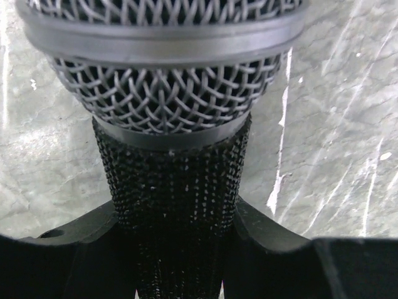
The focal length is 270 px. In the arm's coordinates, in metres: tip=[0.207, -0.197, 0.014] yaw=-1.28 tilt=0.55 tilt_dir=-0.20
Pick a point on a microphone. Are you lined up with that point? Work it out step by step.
Microphone: pixel (173, 182)
Going straight down, the gripper lands at: (182, 184)
Error right in the image ~ -0.018 m
Error up in the image ~ 0.039 m
Image right, in the arm's axes = (cos(yaw), sin(yaw)) = (cos(-1.28), sin(-1.28)) = (0.287, -0.958)
Image up, in the arm's axes = (-sin(yaw), cos(yaw)) = (0.958, 0.287)
Move = error right * image right + error up * image up = -0.018 * (0.287, -0.958) + 0.039 * (0.958, 0.287) = (0.032, 0.028) m
New position = tip + move = (0.207, -0.197) + (0.032, 0.028) = (0.239, -0.169) m
Length of the move = sqrt(0.032**2 + 0.028**2) = 0.043 m
Lined up (within 0.02 m)? 0.043 >= 0.02, so no
